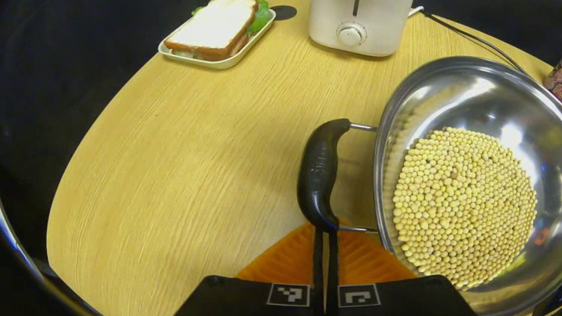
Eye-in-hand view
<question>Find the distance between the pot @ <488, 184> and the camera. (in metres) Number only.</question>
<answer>0.164</answer>
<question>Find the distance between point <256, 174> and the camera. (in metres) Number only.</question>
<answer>0.203</answer>
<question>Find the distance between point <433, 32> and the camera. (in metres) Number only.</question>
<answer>0.275</answer>
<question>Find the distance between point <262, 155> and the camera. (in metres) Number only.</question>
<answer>0.210</answer>
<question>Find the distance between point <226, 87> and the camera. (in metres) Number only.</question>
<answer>0.250</answer>
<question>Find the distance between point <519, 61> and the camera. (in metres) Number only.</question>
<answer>0.231</answer>
